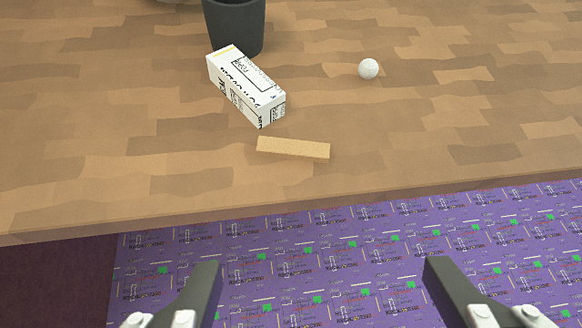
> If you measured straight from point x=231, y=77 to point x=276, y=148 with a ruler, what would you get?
roughly 9.3 cm
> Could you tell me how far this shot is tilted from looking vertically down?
roughly 33 degrees
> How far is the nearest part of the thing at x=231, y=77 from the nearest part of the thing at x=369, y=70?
roughly 11.6 cm
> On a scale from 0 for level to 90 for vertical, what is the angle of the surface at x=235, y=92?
roughly 89 degrees
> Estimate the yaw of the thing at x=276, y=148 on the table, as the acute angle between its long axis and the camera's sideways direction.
roughly 5 degrees
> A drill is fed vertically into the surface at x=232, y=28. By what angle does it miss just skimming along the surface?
roughly 3 degrees
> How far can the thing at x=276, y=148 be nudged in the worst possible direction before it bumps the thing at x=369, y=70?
roughly 11.8 cm
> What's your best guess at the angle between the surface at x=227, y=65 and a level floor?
roughly 0 degrees
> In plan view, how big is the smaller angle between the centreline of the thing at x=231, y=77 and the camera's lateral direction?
roughly 50 degrees
